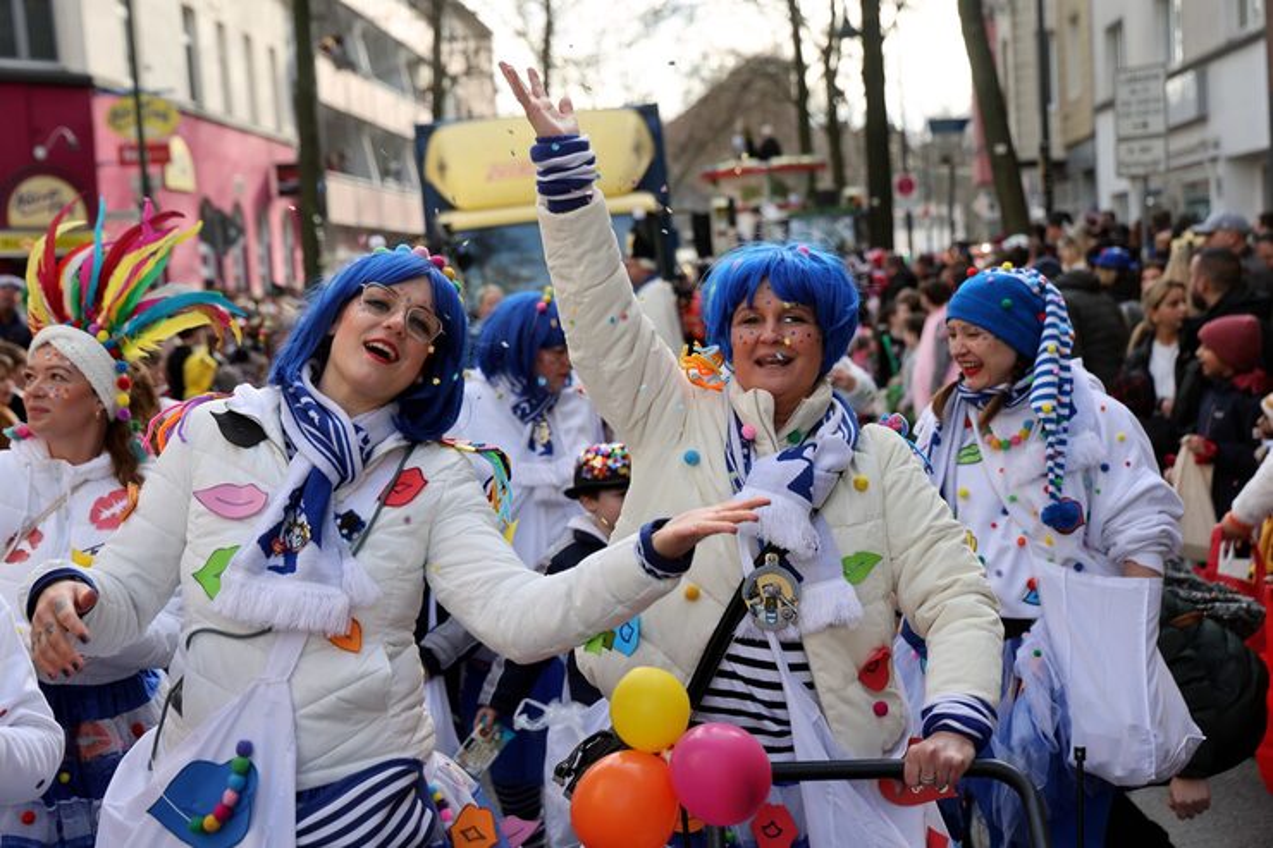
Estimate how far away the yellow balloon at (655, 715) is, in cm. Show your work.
Opposite edges: (649, 666), (649, 753)
Real span ≈ 14.5 cm
Apparent span = 753 − 666 = 87 px
Focal length ≈ 1770 px
Depth = focal length × real span ÷ apparent span = 1770 × 14.5 ÷ 87 = 295.0 cm
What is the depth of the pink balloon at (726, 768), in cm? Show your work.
Opposite edges: (720, 722), (720, 826)
Real span ≈ 16.7 cm
Apparent span = 826 − 722 = 104 px
Depth = focal length × real span ÷ apparent span = 1770 × 16.7 ÷ 104 = 284.2 cm
